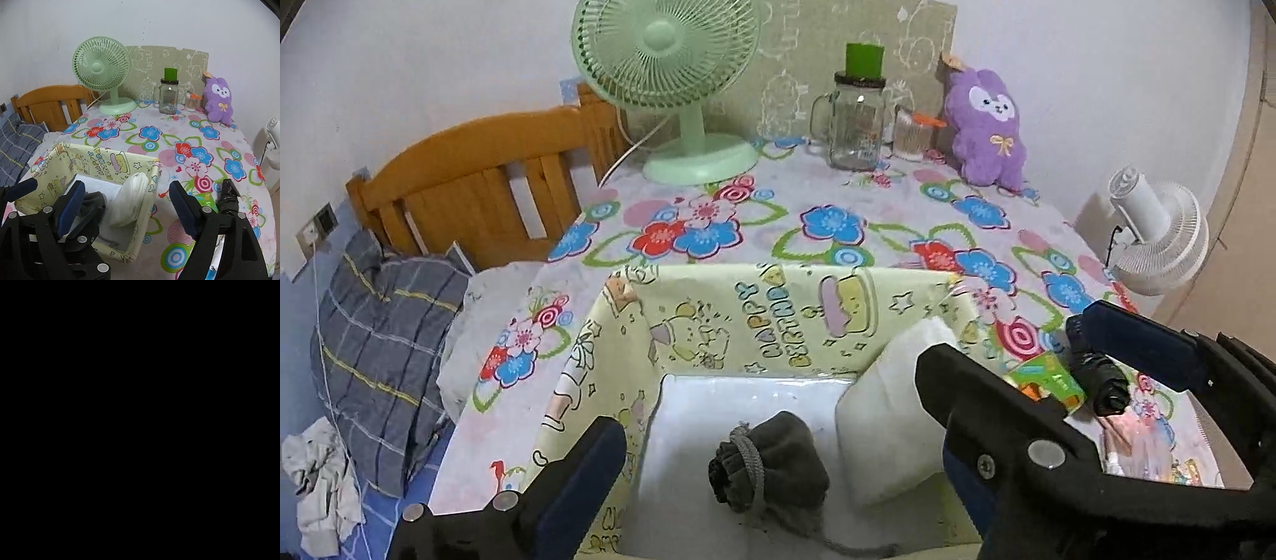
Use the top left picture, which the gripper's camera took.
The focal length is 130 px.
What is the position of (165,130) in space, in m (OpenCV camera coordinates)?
(0.086, -0.031, 0.439)

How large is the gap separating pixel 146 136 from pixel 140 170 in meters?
0.211

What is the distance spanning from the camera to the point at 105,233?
178 mm

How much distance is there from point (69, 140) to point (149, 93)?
441mm

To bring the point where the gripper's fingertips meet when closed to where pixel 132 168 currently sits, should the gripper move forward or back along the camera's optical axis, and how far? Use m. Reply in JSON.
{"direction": "forward", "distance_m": 0.090}

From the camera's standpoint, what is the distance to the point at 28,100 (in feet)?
2.443

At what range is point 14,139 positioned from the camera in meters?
0.660

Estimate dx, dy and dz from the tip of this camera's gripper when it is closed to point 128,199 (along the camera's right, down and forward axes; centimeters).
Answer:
(-0.2, 3.2, 3.1)

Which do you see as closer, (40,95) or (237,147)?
(237,147)

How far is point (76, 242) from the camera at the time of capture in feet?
0.204

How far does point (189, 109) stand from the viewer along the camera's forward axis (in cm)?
56.9

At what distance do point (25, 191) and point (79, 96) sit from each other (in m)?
0.675

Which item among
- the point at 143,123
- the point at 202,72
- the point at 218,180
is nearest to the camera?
the point at 218,180

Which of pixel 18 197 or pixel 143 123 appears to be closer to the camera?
pixel 18 197

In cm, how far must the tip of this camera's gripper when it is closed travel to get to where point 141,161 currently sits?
8.2

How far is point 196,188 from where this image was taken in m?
0.262

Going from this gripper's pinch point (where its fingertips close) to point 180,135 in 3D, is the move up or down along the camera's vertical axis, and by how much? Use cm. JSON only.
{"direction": "up", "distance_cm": 5.8}

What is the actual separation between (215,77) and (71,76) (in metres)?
0.760

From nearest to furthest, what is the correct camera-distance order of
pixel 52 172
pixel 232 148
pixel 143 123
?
pixel 52 172, pixel 232 148, pixel 143 123

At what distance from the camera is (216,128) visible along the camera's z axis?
1.500 ft

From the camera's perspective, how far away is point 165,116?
525mm

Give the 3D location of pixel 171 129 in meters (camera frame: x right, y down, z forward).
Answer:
(0.106, -0.034, 0.443)

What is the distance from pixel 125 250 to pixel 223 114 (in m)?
0.558

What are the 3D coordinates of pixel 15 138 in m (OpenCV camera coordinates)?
(-0.922, -0.029, 0.668)

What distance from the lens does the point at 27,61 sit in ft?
1.879

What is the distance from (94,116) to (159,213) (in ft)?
1.506

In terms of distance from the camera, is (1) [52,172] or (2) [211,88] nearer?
(1) [52,172]
